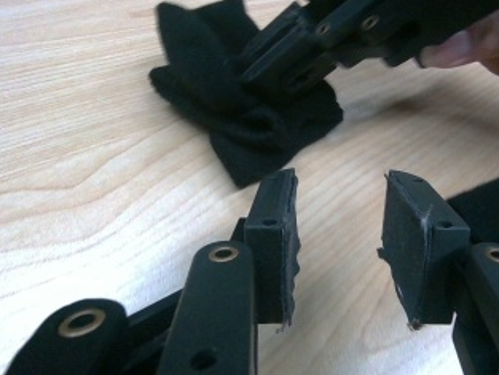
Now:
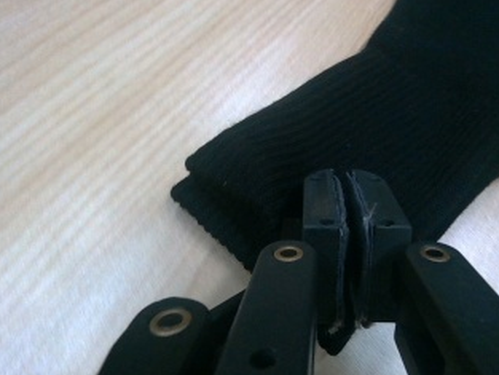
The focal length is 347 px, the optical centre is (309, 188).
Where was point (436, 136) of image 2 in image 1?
out of view
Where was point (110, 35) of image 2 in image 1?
[368, 78]
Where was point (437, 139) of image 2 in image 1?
out of view
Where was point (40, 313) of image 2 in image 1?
[335, 233]
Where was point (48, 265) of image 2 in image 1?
[338, 206]
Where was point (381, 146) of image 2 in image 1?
out of view
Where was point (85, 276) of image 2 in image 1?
[362, 220]
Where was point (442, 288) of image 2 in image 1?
on the gripper
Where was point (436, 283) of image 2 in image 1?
on the gripper
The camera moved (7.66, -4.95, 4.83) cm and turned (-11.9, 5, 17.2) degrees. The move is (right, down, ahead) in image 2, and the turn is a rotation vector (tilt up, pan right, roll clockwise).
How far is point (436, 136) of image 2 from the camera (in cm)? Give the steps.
Same point in image 1: out of view, so can't triangulate
Depth ≈ 12.7 cm
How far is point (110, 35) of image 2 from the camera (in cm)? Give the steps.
Same point in image 1: (368, 78)
Lens distortion: small
Without the rotation = (368, 78) rotated by (11.9, -5, -17.2) degrees = (292, -16)
Parallax in x = 292 - 110 = 182 px
Pixels from centre = 292 - 309 = -17 px
Depth = (focal length * move right - pixels from centre * move ahead) / parallax = (347 * 7.66 - (-17) * 4.83) / 182 = (2658.02 - (-82.11)) / 182 = 2740.13 / 182 = 15.1 cm
